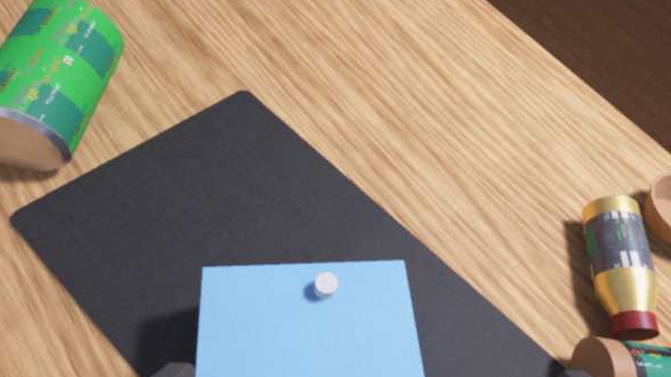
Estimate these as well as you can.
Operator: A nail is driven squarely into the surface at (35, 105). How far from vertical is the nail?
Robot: 36°.
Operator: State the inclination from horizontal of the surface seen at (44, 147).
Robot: 90°.
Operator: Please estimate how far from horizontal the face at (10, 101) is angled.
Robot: 15°.
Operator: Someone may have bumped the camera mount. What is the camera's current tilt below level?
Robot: 55°.
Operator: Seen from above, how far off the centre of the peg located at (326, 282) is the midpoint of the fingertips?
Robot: 3 in.
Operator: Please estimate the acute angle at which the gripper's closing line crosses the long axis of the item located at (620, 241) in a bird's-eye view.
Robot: 85°.
